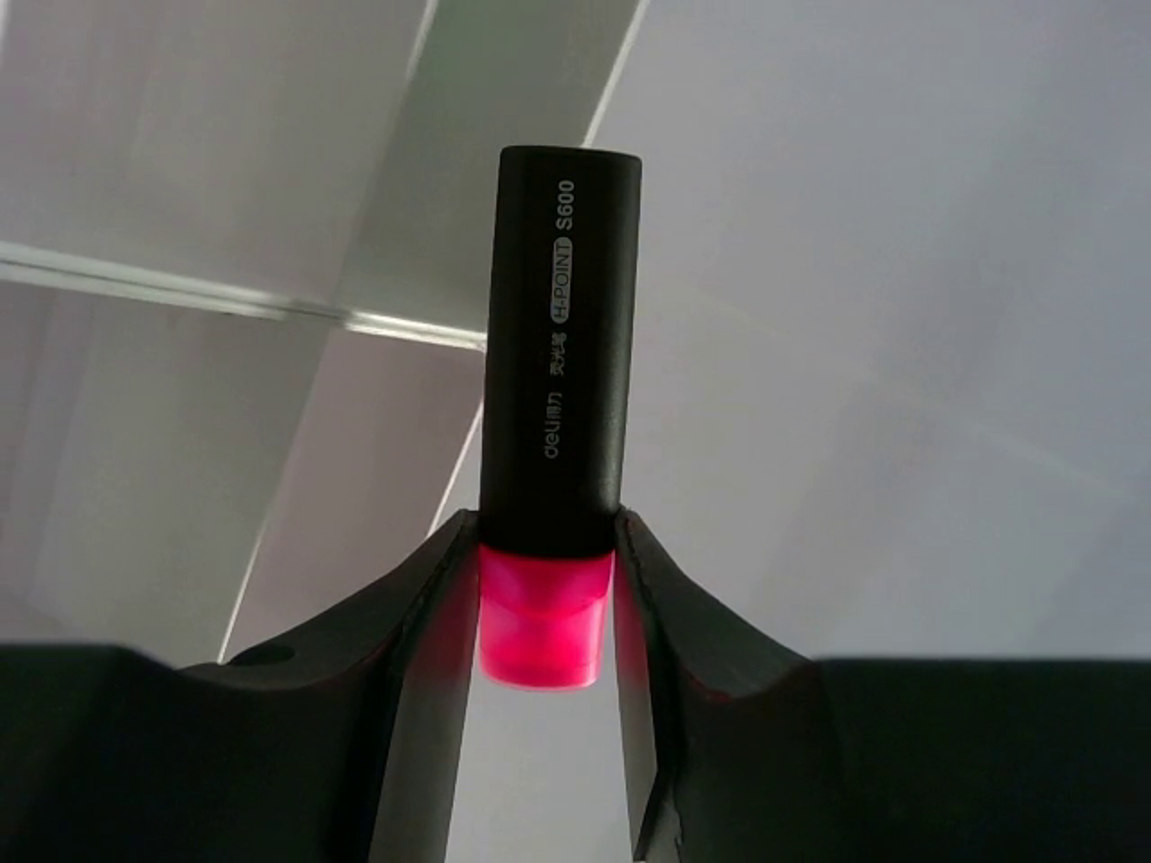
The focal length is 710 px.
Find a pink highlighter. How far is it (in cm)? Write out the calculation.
Pixel: (562, 306)
Opposite edges: (536, 687), (572, 149)
Apparent size = √((572 - 536)² + (687 - 149)²) = 539 px
Real size ≈ 9.7 cm
Distance = focal length · real size / apparent size = 710 · 9.7 / 539 = 12.8 cm
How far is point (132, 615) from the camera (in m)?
0.157
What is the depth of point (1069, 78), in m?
0.440
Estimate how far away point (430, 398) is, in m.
0.180
